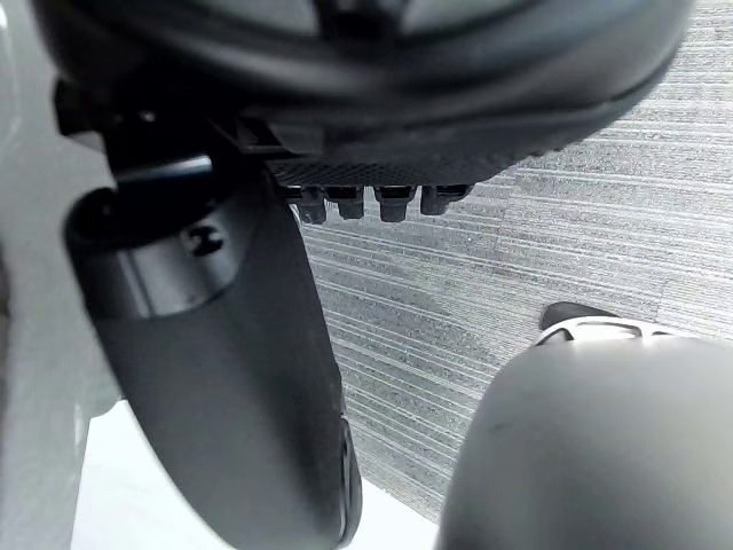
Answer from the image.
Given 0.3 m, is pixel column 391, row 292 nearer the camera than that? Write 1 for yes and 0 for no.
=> 0
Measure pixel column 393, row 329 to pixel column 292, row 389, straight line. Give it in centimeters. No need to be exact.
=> roughly 64 cm
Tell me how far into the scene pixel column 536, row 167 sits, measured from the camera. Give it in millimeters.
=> roughly 580 mm
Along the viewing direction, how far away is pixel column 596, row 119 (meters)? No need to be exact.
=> roughly 0.07 m
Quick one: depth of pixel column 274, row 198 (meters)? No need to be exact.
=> roughly 0.06 m
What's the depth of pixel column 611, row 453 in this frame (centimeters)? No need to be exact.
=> roughly 11 cm
